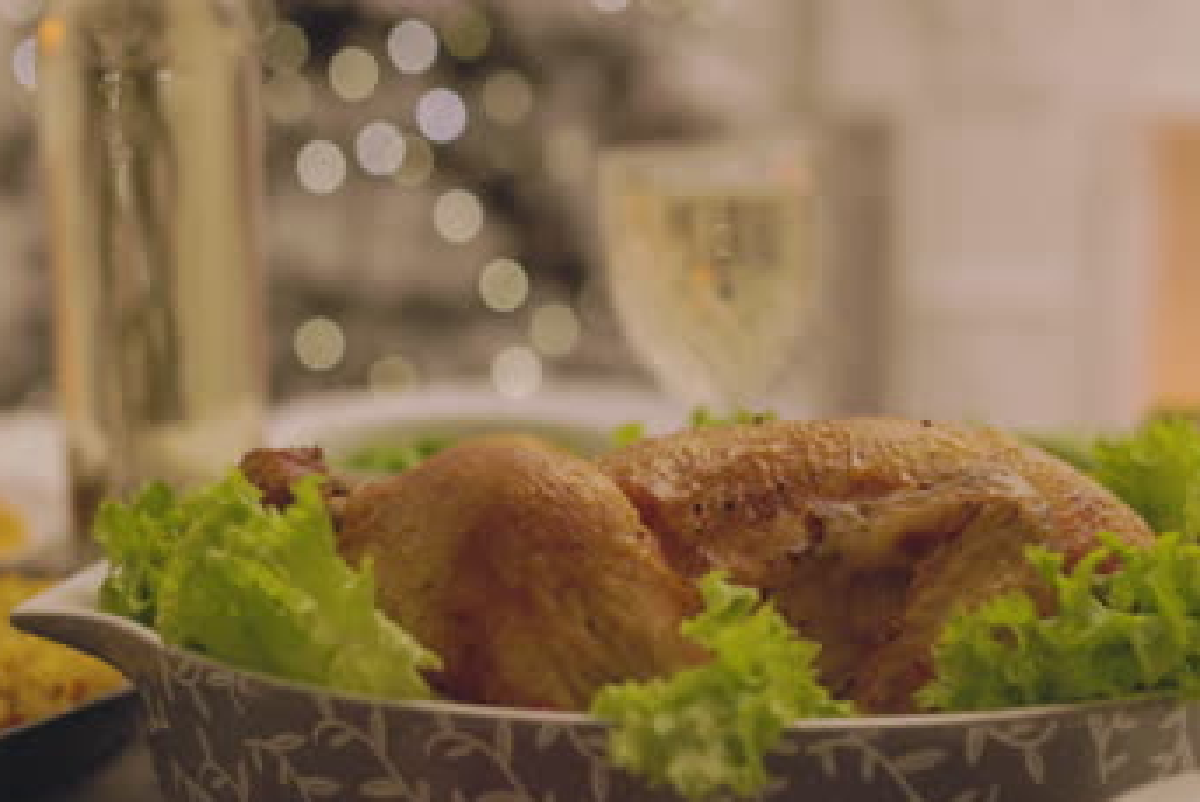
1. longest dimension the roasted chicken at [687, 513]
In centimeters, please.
25.0
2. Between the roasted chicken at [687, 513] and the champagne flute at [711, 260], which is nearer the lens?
roasted chicken
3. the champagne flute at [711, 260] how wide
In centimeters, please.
9.3
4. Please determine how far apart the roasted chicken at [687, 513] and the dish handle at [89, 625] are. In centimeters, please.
17.8
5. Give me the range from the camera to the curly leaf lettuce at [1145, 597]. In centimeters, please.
86.6
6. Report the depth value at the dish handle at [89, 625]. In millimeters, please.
907
